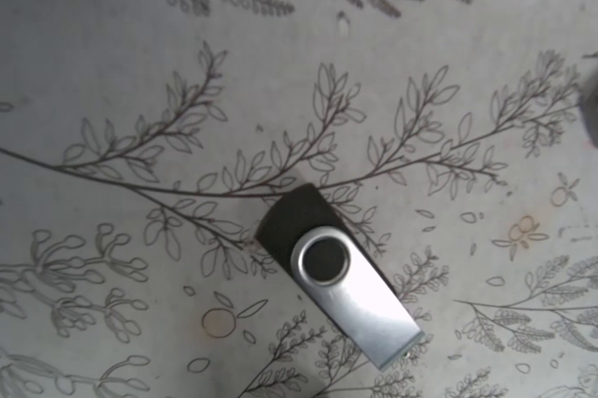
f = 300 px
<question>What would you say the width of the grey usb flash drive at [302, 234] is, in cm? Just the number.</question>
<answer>1.7</answer>
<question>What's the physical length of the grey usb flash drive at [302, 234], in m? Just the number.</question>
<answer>0.054</answer>
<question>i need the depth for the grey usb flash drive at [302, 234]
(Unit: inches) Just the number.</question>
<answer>2.8</answer>
